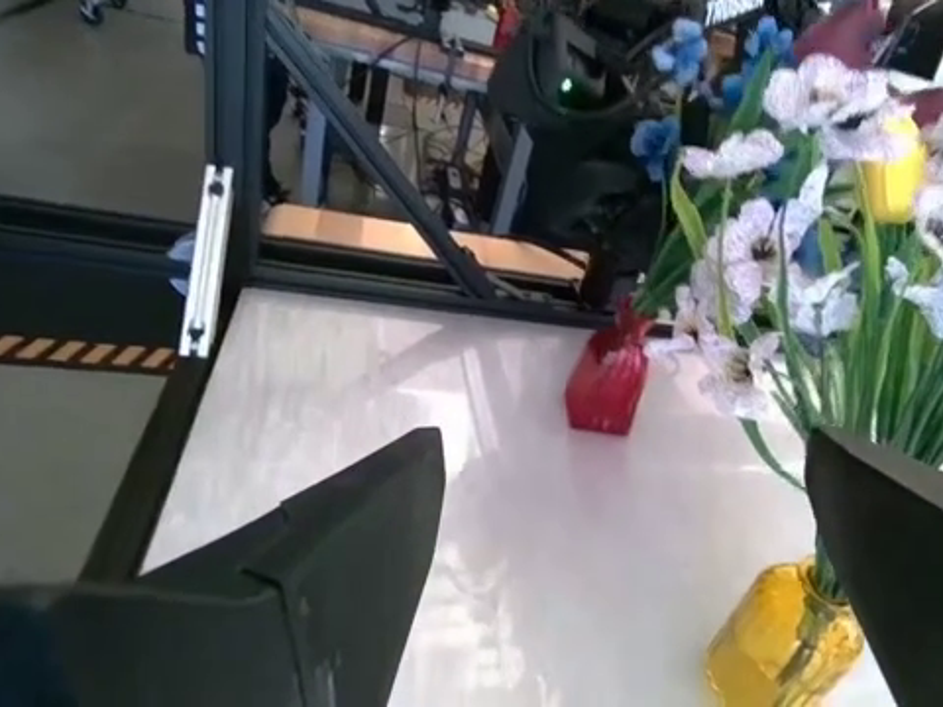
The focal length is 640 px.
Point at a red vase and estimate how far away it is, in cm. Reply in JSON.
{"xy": [611, 370], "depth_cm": 52.2}
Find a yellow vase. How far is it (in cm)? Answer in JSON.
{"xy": [786, 649], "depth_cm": 32.8}
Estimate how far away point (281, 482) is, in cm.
40.6
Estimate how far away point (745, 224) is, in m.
0.233
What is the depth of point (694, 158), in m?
0.237
